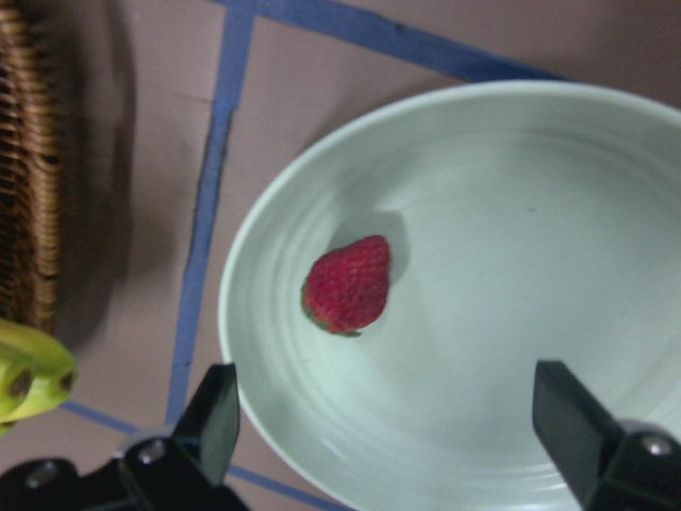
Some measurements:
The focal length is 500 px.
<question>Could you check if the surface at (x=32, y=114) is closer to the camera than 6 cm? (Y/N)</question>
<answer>N.</answer>
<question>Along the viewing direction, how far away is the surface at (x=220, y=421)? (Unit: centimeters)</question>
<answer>12.5 cm.</answer>
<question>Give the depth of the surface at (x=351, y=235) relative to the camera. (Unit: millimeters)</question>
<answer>177 mm.</answer>
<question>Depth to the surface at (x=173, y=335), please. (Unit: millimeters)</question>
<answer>233 mm.</answer>
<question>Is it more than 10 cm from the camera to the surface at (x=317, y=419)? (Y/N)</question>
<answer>Y.</answer>
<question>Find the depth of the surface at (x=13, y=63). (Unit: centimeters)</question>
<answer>14.0 cm.</answer>
